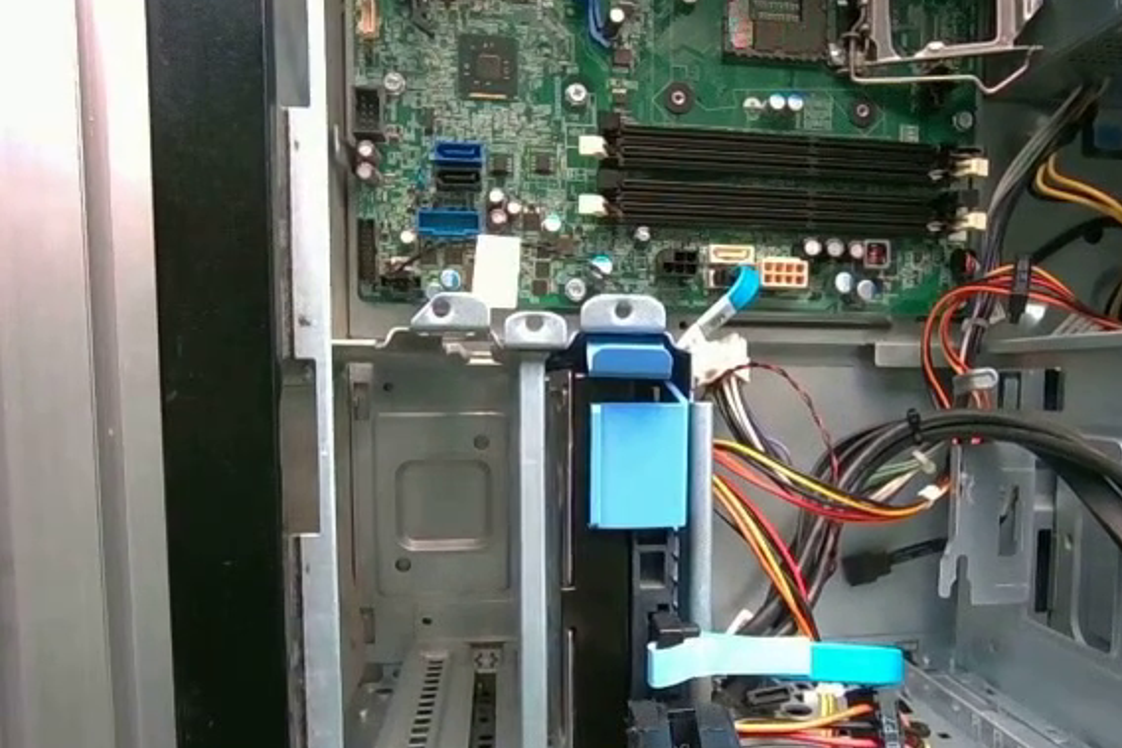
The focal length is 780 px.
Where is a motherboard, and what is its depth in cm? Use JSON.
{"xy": [581, 127], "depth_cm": 29.1}
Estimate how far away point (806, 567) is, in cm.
26.8
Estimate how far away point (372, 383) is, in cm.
30.0
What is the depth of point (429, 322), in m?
0.152
